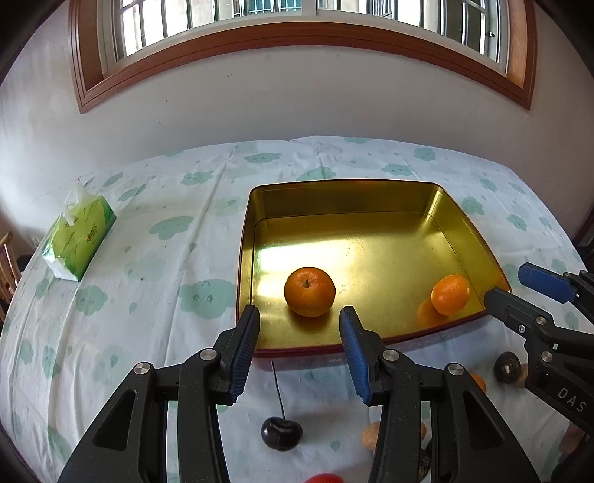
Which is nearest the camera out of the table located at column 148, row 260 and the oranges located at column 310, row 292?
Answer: oranges
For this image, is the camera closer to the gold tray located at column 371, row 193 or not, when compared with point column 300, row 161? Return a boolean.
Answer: True
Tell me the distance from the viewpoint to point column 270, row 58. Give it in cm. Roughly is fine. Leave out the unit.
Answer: 40
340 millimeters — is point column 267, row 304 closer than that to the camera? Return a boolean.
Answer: True
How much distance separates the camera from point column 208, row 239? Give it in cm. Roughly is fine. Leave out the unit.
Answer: 26
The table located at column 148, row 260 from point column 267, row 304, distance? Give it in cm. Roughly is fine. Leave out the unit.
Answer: 17
